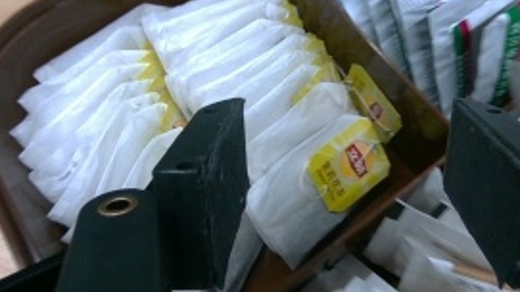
1. How broad is the yellow tag located at [348, 166]? Tell me briefly.
Around 0.031 meters, I'd say.
2. Depth estimate for the yellow tag located at [348, 166], please. Tell me briefly.
It's 0.159 meters away.
